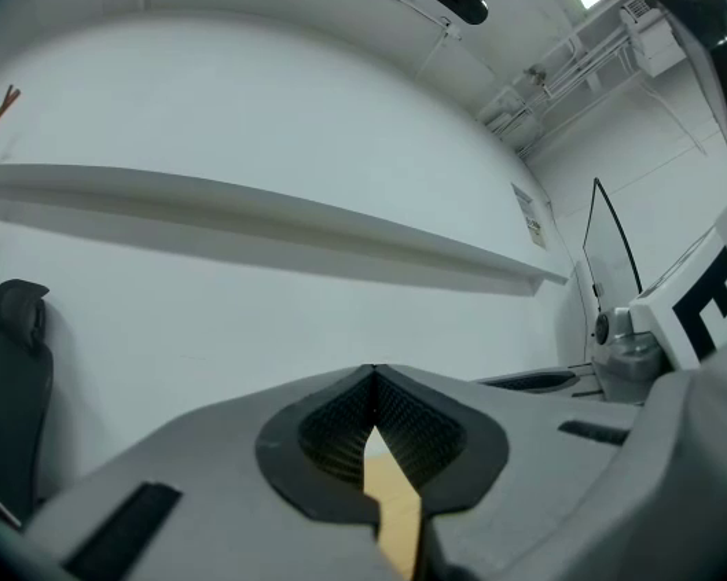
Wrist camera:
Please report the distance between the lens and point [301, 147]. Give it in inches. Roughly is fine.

In this image, the depth of point [301, 147] is roughly 22 in.

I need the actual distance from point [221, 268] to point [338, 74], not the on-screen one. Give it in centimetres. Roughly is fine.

The straight-line distance between point [221, 268] and point [338, 74] is 115 cm.

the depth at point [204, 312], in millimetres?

The camera sees point [204, 312] at a depth of 507 mm.

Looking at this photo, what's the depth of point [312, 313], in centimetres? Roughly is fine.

Looking through the camera, point [312, 313] is about 64 cm away.

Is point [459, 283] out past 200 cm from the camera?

no

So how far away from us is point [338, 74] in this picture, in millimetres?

Point [338, 74] lies at roughly 765 mm from the camera.

